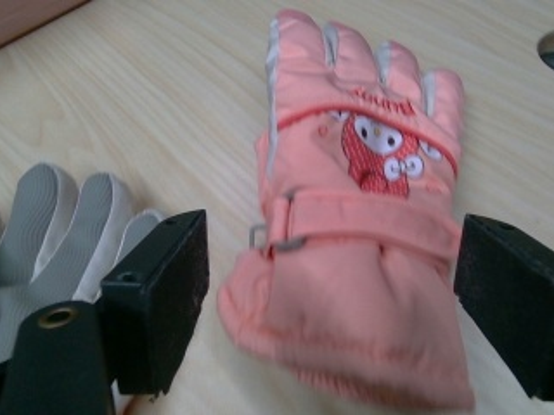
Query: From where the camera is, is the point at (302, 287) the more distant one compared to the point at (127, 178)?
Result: no
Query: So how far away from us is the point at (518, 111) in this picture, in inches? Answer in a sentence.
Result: The camera is 8.2 inches from the point at (518, 111).
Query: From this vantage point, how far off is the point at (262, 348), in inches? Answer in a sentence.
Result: It's roughly 5.0 inches from the lens.
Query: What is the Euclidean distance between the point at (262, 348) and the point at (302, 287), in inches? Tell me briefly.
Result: About 1.0 inches, straight-line.
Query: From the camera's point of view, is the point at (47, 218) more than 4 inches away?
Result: yes
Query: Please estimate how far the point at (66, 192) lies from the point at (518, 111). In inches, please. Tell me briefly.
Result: 9.7 inches
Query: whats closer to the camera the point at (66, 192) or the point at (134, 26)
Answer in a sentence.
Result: The point at (66, 192) is nearer.
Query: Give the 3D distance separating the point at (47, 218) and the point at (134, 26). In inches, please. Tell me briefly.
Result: About 7.3 inches, straight-line.
